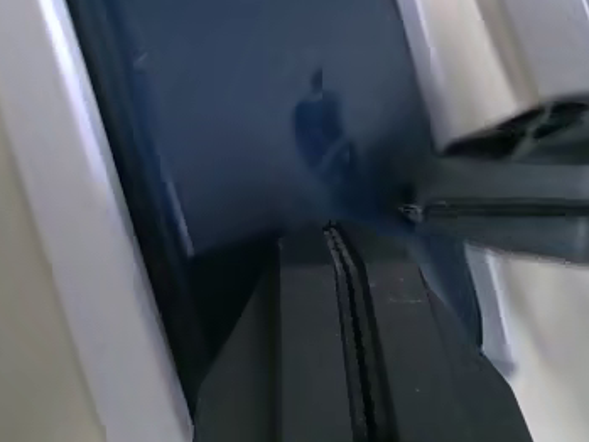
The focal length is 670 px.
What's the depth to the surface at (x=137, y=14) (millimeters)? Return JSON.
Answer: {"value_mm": 90}
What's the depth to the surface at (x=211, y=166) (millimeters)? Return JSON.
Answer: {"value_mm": 96}
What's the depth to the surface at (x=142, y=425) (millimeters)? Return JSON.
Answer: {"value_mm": 95}
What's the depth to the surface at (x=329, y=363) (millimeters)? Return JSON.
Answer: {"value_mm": 66}
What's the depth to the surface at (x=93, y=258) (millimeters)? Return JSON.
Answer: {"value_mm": 91}
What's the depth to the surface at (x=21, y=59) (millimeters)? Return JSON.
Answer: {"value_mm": 88}
